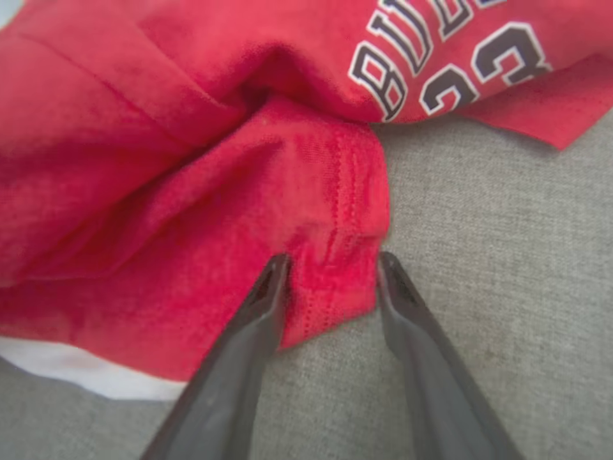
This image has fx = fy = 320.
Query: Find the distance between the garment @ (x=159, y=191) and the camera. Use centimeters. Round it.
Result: 12 cm
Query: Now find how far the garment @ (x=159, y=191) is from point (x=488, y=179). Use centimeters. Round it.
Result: 12 cm
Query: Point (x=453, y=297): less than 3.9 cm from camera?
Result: no
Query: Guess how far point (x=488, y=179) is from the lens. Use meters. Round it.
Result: 0.11 m
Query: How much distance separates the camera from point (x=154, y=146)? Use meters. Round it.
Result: 0.11 m
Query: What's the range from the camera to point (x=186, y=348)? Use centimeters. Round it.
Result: 11 cm
